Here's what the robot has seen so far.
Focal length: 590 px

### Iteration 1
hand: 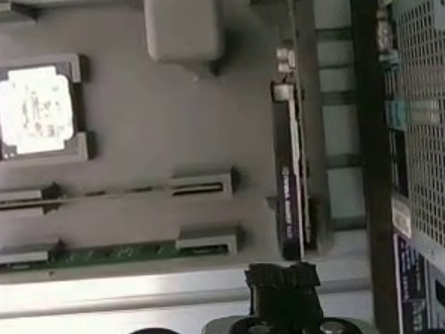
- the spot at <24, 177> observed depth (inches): 14.4
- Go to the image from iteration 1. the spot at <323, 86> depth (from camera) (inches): 14.5
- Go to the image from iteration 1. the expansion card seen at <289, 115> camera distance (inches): 11.3

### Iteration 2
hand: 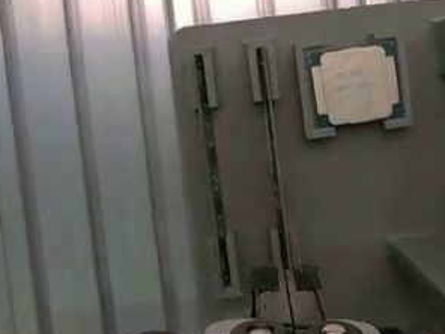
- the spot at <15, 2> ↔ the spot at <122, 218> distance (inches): 5.9
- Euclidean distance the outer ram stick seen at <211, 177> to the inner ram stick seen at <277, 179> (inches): 1.6
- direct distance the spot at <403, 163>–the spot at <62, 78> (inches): 8.5

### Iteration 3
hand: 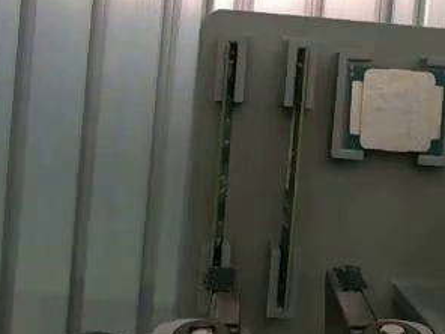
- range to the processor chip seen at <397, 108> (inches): 12.1
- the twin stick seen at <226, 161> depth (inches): 12.7
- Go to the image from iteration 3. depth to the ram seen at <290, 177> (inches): 12.4
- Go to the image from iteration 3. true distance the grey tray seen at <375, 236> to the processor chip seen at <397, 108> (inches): 2.8

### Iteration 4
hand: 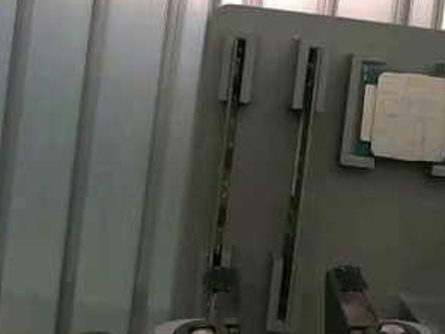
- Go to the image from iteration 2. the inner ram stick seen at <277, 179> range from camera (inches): 14.0
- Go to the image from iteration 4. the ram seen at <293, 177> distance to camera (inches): 11.9

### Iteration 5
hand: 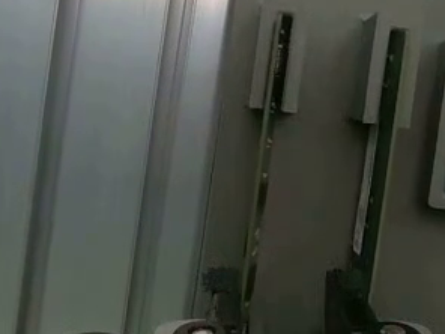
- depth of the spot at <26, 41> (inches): 8.5

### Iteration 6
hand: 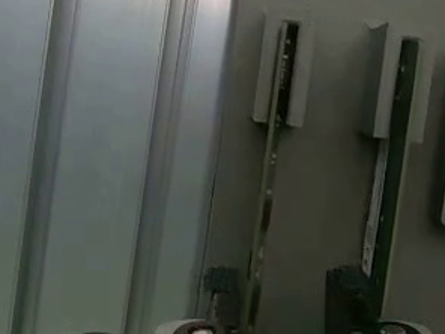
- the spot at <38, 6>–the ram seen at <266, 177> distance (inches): 3.9
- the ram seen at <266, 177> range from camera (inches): 7.3
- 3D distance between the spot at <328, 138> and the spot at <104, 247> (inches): 3.4
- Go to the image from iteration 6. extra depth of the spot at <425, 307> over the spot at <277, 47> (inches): 1.0
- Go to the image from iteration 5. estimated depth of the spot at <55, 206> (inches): 8.8
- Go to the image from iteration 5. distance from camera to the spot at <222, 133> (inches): 8.3
